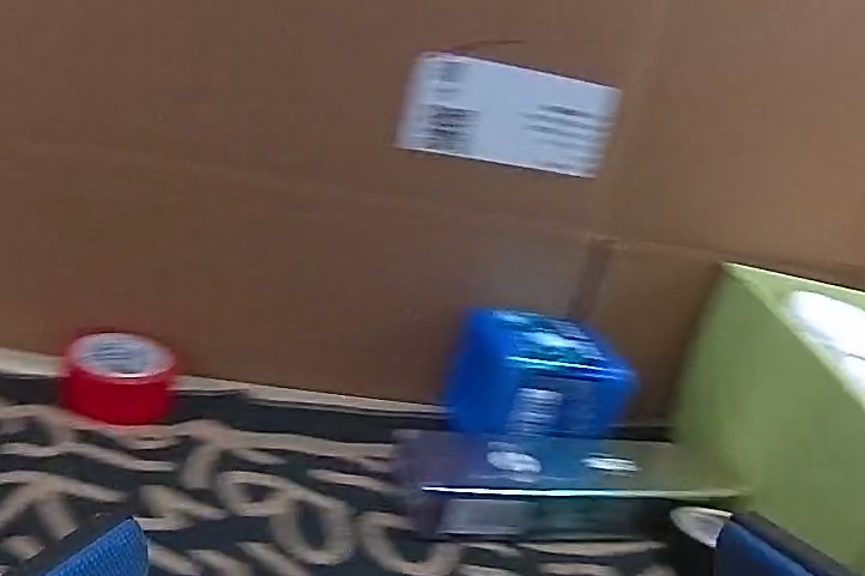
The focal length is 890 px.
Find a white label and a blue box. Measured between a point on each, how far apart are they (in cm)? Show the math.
White label: at (477, 109), depth ≈ 34.1 cm
Blue box: at (531, 375), depth ≈ 34.2 cm
Offset in the image plane ≈ 10.5 cm
Depth offset = 34.2 - 34.1 = 0.1 cm
Straight-line distance = sqrt(offset in the image plane^2 + depth offset^2) = sqrt(10.5^2 + 0.1^2) = 10.5 cm
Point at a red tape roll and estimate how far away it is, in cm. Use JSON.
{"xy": [118, 380], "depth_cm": 31.8}
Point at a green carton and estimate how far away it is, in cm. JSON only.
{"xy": [763, 401], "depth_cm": 35.6}
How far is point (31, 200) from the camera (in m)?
0.318
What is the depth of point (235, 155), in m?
0.329
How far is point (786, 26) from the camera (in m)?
0.351
